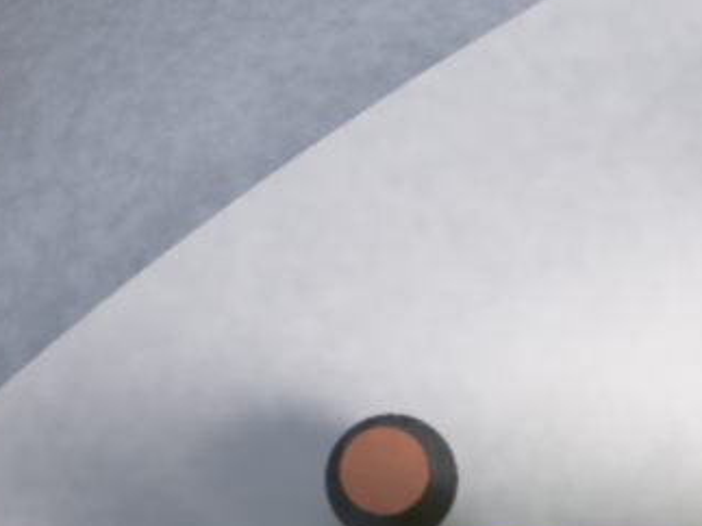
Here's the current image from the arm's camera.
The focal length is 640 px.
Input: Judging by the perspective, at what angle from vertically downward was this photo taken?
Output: Approx. 25 degrees
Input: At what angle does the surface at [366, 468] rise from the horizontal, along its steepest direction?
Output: Approx. 0 degrees
